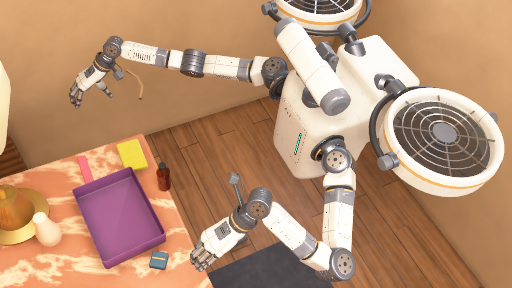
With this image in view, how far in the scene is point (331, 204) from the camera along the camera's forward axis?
1.231 m

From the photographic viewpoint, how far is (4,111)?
1053mm

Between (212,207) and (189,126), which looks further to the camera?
(189,126)

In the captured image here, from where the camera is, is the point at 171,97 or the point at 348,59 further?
the point at 171,97

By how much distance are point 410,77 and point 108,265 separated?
3.370 feet

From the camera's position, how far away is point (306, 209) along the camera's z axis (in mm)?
2582

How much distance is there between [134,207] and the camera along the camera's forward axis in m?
1.550

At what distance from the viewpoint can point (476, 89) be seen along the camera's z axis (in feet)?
6.722

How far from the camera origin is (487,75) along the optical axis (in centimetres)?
197.4

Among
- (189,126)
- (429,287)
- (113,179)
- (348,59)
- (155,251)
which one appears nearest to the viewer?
(348,59)

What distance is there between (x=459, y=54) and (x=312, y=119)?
3.642 feet

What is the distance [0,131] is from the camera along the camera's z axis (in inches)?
42.99

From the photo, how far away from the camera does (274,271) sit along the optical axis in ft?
7.691

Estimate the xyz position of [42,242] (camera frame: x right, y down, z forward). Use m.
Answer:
(-0.641, 0.296, 1.422)

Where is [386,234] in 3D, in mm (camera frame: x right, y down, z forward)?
(699, 485, 2537)

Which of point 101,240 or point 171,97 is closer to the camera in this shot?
point 101,240

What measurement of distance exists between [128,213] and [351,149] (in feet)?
2.425

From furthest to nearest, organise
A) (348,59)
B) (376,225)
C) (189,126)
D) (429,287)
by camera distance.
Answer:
1. (189,126)
2. (376,225)
3. (429,287)
4. (348,59)

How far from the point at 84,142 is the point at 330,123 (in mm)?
1724

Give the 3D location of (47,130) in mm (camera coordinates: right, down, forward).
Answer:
(-1048, -68, 2380)

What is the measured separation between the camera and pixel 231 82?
9.088ft

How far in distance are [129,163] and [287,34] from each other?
0.740m

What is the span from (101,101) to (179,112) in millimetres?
493
